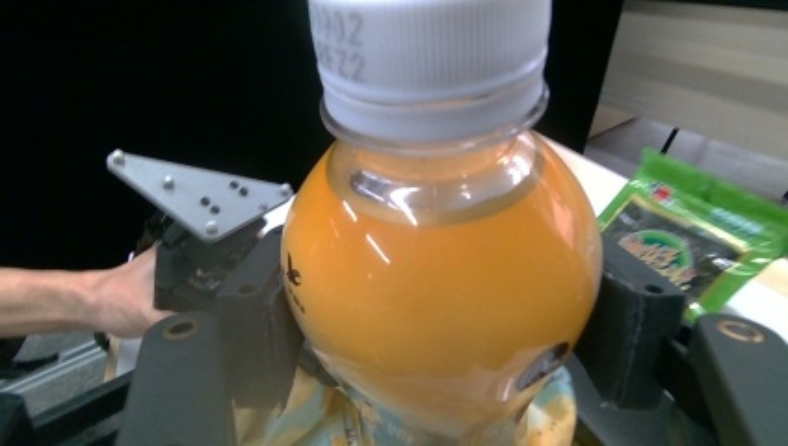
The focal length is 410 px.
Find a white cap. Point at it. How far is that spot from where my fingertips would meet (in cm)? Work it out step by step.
Where the fingertips would meet: at (425, 245), depth ≈ 11.2 cm
White cap: at (428, 47), depth ≈ 4.7 cm
Forward = object depth - fingertip depth = 4.7 - 11.2 = -6.5 cm
Right of the fingertips ≈ -0.5 cm
Down from the fingertips ≈ -2.7 cm
Straight-line distance = √(forward² + right² + down²) = √((-6.5)² + (-0.5)² + (-2.7)²) = 7.1 cm
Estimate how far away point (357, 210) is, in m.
0.062
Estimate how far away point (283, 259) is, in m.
0.074
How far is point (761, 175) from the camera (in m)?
1.512
